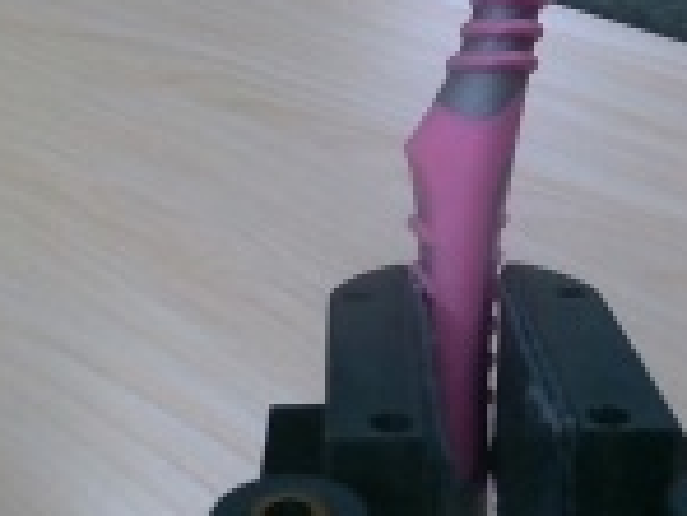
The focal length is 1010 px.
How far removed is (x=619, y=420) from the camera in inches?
3.06

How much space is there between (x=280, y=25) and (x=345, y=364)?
1.179 ft

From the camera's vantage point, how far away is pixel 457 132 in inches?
3.68

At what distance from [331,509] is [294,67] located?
0.351 meters

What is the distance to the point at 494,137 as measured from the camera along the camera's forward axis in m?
0.094

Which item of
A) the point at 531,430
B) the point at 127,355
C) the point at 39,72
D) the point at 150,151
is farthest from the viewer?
the point at 39,72

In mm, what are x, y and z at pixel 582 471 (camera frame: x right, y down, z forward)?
(18, 16, 75)

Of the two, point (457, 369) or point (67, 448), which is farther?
point (67, 448)

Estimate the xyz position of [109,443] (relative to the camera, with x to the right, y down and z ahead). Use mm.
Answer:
(-69, 55, 296)

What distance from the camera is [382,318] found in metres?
0.094

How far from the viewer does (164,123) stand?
0.395 metres

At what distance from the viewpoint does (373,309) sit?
0.312 ft

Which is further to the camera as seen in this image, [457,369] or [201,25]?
[201,25]

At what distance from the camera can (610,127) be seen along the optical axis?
0.356 meters

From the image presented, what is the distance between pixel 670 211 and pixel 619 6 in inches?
52.87

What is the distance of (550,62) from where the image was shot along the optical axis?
0.385 m

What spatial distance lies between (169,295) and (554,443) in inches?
10.45

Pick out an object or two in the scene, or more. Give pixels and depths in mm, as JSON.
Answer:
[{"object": "toothbrush", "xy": [475, 174], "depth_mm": 94}]
